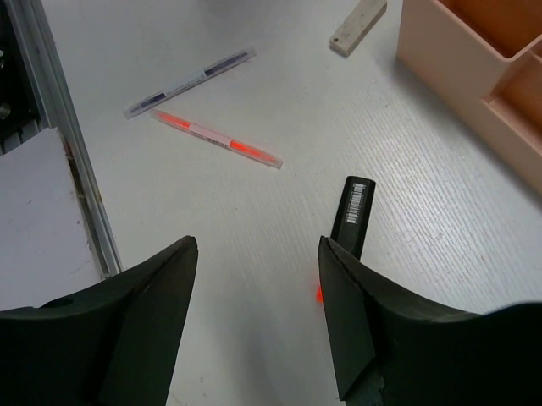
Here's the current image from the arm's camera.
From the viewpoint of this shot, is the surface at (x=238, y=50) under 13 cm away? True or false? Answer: false
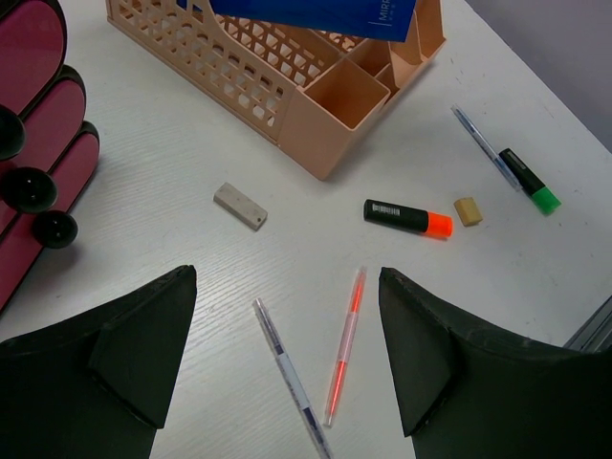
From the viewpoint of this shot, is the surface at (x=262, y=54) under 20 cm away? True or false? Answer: false
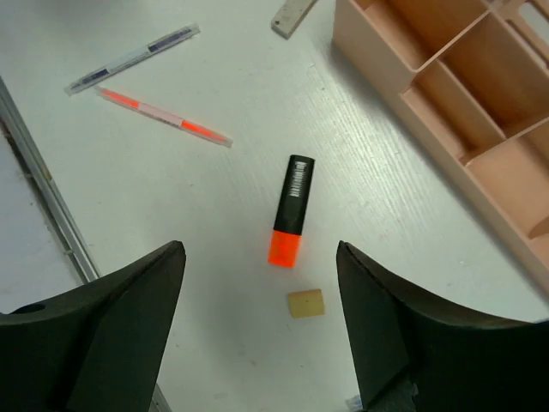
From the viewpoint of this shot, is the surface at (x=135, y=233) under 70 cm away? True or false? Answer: true
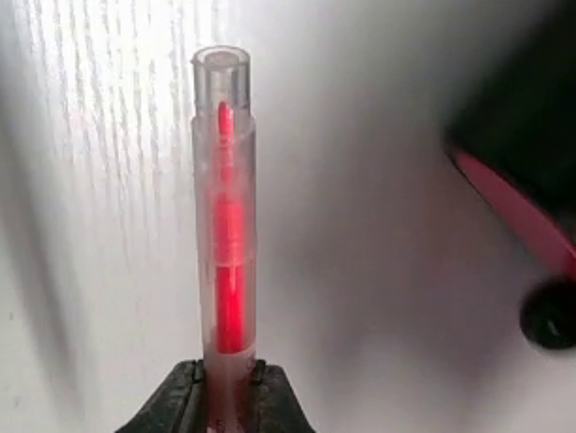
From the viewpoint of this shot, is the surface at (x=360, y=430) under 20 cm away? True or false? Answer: false
